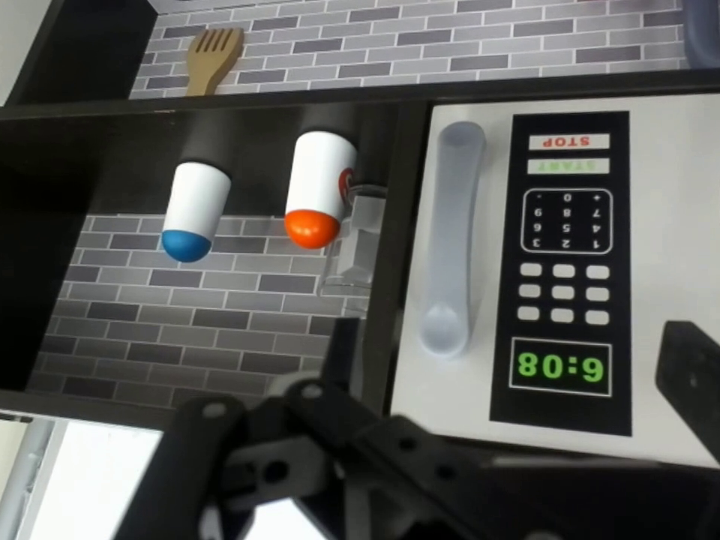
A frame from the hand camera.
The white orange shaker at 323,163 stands 56 mm high.
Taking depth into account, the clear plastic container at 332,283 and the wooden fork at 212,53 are 260 mm apart.
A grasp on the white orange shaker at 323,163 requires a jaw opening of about 28 mm.
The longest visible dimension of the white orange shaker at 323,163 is 61 mm.
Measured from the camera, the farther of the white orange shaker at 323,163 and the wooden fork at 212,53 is the wooden fork.
